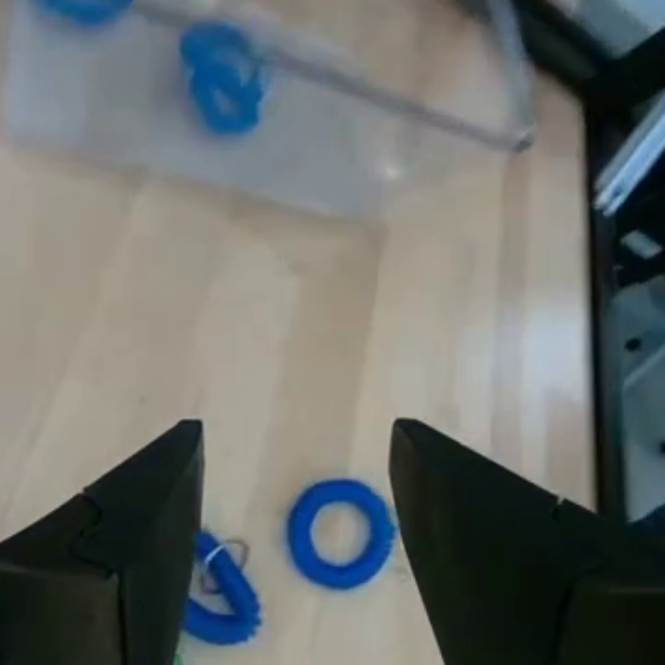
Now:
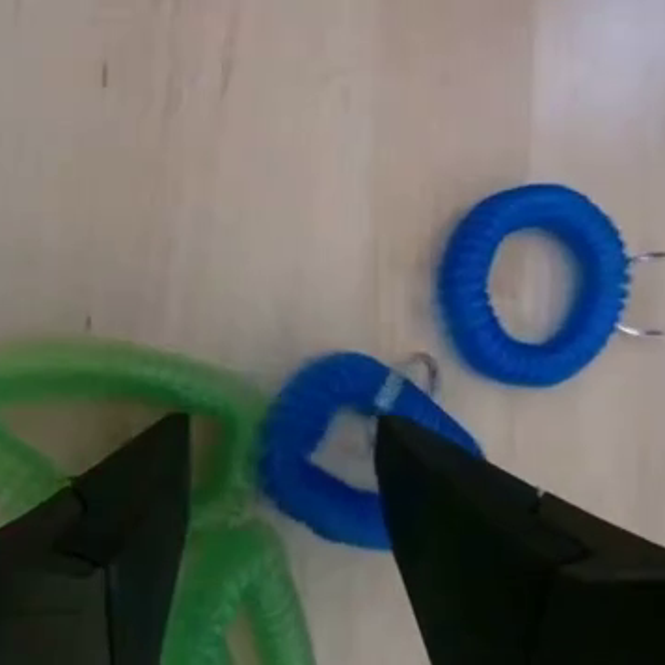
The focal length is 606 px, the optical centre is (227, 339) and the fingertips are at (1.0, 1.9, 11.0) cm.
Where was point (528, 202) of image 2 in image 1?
[339, 488]
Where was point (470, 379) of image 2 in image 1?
[299, 581]
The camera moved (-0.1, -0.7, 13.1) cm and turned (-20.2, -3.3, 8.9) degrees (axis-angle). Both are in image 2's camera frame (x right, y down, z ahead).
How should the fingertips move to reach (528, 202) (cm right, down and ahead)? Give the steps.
In image 1: (339, 488)
Lens distortion: small
With the camera's turn undone = (339, 488) rotated by (20.2, 3.3, -8.9) degrees = (378, 251)
Shift in x = 378 − 528 = -150 px
Pixels from centre = 378 − 227 = 151 px
Depth = (focal length × move right − pixels from centre × move ahead) / shift = (606 × (-0.1) − 151 × 13.1) / (-150) = (-60.6 − 1978.1) / (-150) = -2038.7 / (-150) = 13.6 cm
Right of the camera = (x − centre x) × depth / focal length = (528 − 227) × 13.6 / 606 = 6.8 cm
Down from the camera = (y − centre y) × depth / focal length = (202 − 339) × 13.6 / 606 = -3.1 cm
Offset = (right, down, depth) − fingertips = (6.8, -3.1, 13.6) − (1.0, 1.9, 11.0) = (5.8, -5.0, 2.6) cm
Between the fingers? no
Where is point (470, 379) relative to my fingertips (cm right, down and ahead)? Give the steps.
In image 1: (299, 581)
Lens distortion: small
With the camera's turn undone = (299, 581) rotated by (20.2, 3.3, -8.9) degrees = (347, 342)
Shift in x = 347 − 470 = -123 px
Pixels from centre = 347 − 227 = 120 px
Depth = (focal length × move right − pixels from centre × move ahead) / shift = (606 × (-0.1) − 120 × 13.1) / (-123) = (-60.6 − 1572) / (-123) = -1632.6 / (-123) = 13.3 cm
Right of the camera = (x − centre x) × depth / focal length = (470 − 227) × 13.3 / 606 = 5.3 cm
Down from the camera = (y − centre y) × depth / focal length = (379 − 339) × 13.3 / 606 = 0.9 cm
Offset = (right, down, depth) − fingertips = (5.3, 0.9, 13.3) − (1.0, 1.9, 11.0) = (4.3, -1.0, 2.3) cm
Between the fingers? no
